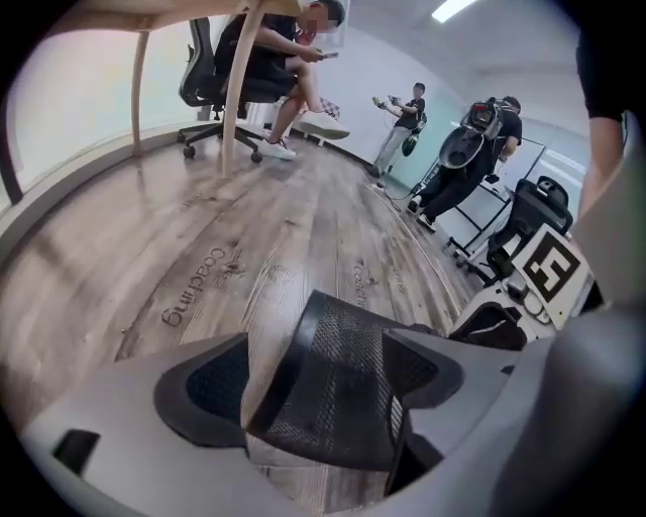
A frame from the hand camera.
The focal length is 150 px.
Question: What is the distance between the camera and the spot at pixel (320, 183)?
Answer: 0.924 m

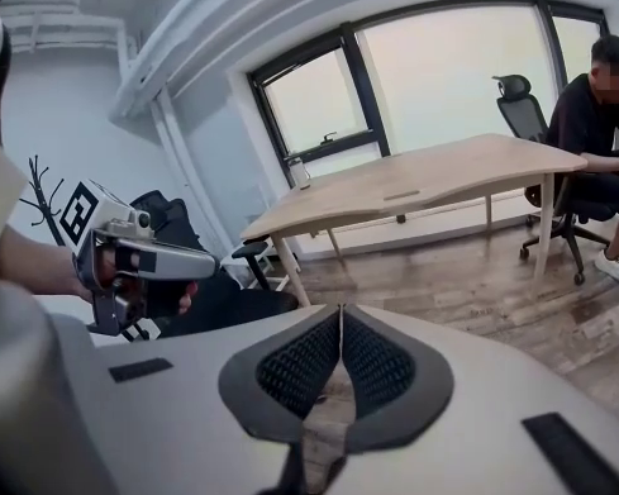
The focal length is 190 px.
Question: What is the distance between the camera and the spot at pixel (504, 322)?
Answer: 0.622 m

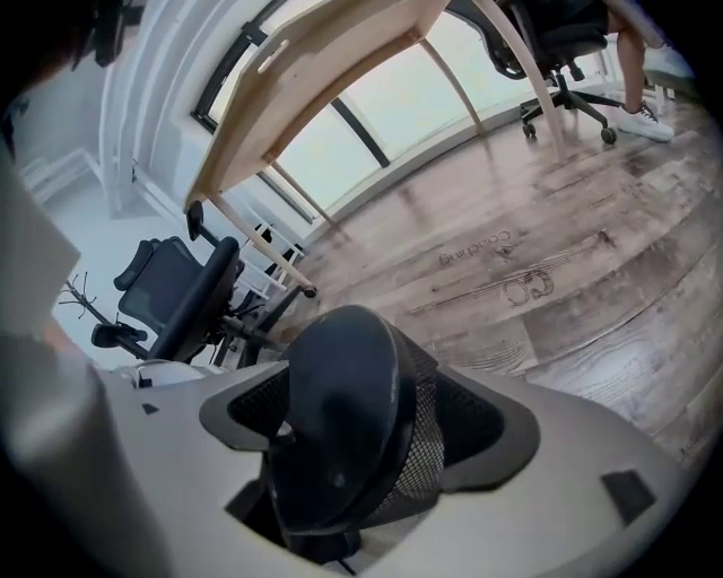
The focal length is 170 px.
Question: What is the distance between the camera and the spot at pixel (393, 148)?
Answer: 1.138 m

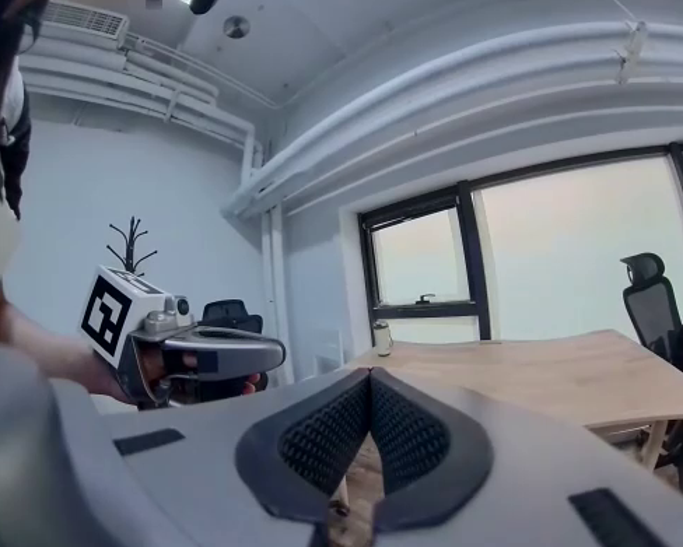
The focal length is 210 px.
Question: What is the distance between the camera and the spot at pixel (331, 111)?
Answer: 1.529 m

